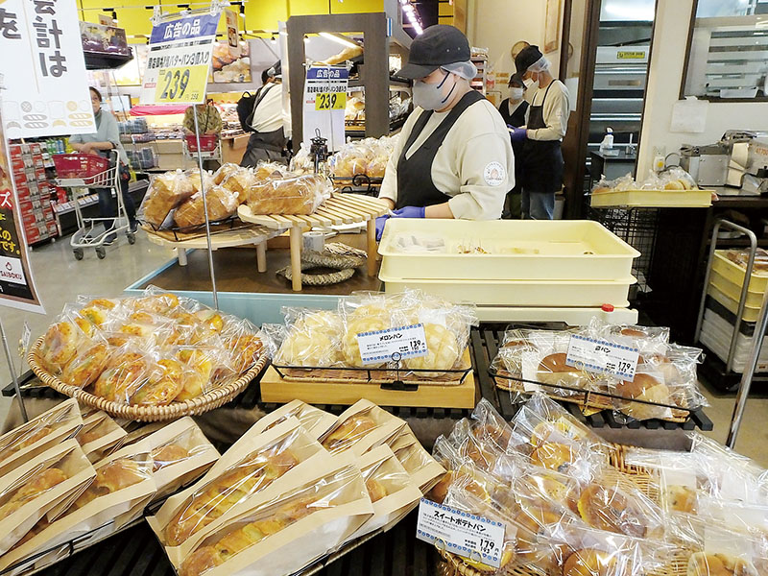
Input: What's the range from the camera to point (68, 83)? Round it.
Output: 131 centimetres or so.
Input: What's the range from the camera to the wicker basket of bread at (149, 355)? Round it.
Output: 135 centimetres or so.
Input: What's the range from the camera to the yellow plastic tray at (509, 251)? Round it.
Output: 177 centimetres or so.
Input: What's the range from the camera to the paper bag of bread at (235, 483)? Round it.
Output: 113 centimetres or so.
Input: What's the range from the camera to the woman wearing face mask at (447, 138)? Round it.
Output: 213 centimetres or so.
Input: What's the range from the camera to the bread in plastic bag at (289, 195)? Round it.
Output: 176 centimetres or so.
